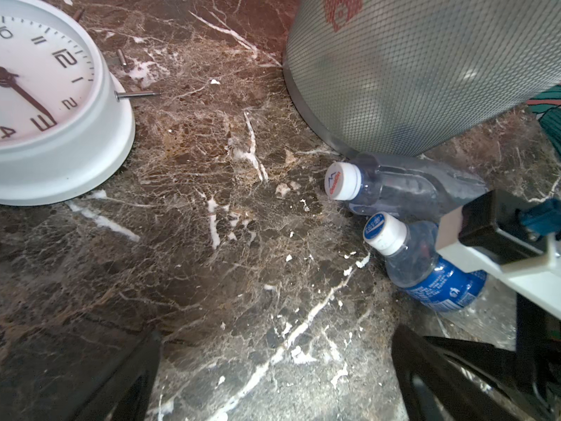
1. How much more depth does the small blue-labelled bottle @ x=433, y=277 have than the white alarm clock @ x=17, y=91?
6.3 centimeters
